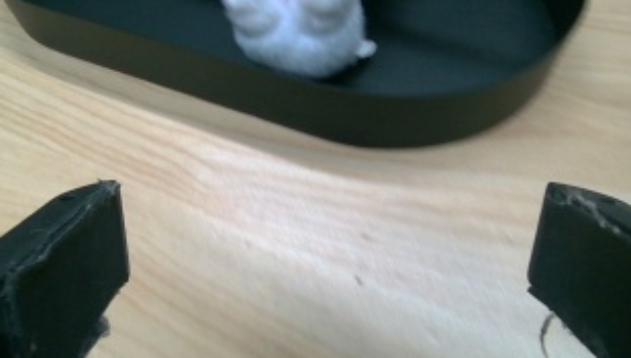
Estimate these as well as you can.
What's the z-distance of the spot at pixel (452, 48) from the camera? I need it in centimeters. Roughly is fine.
20
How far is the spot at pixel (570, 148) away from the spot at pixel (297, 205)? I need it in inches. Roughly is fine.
4
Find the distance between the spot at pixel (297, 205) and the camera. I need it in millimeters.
162
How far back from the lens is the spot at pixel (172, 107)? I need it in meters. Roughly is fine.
0.19
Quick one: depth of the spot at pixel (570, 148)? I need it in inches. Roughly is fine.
7
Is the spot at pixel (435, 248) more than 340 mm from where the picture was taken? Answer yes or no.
No.
